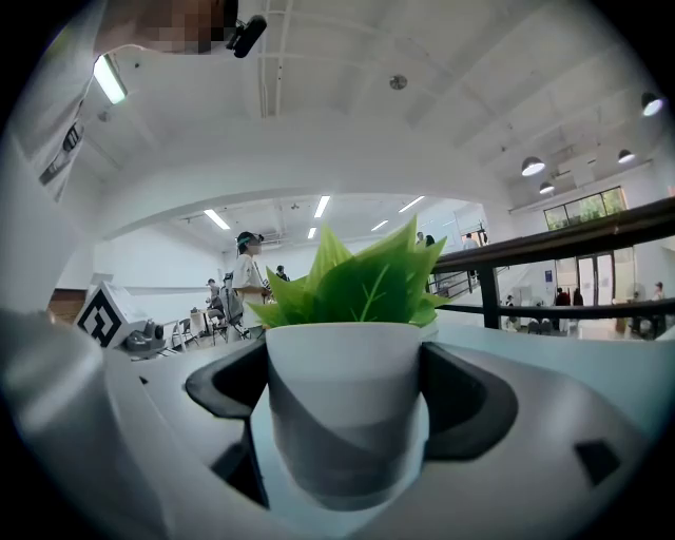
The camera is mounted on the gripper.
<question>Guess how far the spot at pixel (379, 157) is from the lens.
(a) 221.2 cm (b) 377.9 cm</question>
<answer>a</answer>
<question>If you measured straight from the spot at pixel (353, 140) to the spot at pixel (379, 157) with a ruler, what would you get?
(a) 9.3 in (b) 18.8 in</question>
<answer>b</answer>
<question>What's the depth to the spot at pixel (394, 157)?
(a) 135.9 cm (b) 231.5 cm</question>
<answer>b</answer>
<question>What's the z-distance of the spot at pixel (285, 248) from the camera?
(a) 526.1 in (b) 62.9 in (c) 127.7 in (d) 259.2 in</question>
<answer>d</answer>
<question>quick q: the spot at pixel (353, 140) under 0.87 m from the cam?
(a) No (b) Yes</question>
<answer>a</answer>
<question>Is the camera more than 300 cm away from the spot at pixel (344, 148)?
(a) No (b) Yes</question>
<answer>a</answer>
